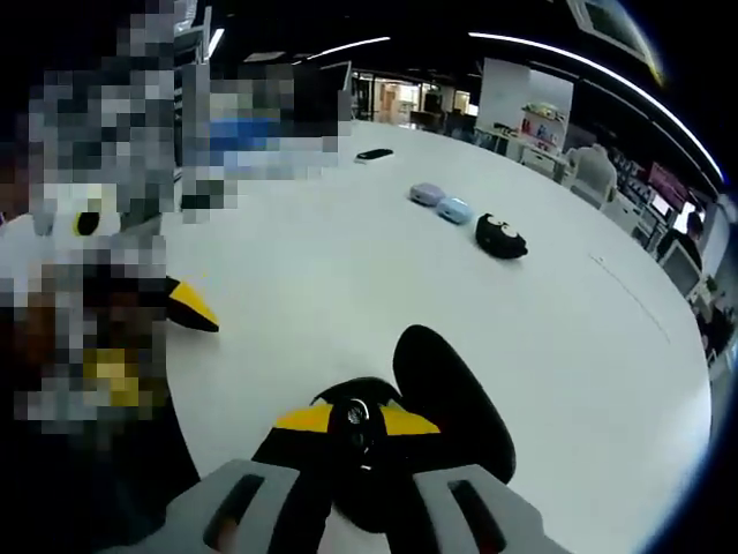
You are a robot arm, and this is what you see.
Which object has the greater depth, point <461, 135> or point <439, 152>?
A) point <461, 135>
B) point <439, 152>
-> A)
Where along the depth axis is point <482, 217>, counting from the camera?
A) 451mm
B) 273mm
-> B)
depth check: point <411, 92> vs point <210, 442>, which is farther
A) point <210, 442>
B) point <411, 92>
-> B)
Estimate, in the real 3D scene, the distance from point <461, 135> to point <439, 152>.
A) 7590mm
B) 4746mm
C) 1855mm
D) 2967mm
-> B)
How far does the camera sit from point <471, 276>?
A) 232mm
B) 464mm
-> A)
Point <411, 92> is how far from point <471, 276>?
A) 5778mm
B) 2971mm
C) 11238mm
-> A)
